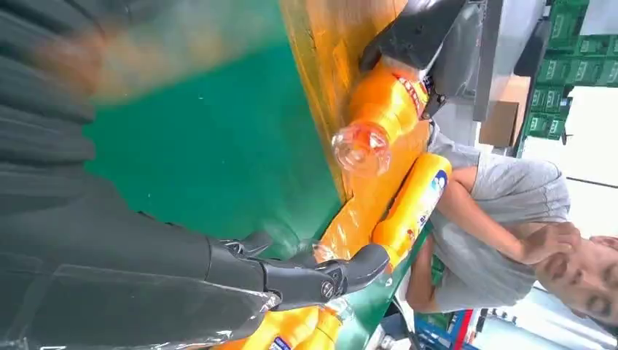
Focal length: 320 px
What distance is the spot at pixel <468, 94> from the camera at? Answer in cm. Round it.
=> It's 109 centimetres away.
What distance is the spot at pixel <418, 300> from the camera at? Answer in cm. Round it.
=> It's 89 centimetres away.
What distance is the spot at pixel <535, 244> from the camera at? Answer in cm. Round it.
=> It's 68 centimetres away.
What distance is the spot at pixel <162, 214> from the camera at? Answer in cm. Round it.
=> It's 25 centimetres away.
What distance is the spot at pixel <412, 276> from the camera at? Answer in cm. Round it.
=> It's 88 centimetres away.
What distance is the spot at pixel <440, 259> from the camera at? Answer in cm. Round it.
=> It's 88 centimetres away.
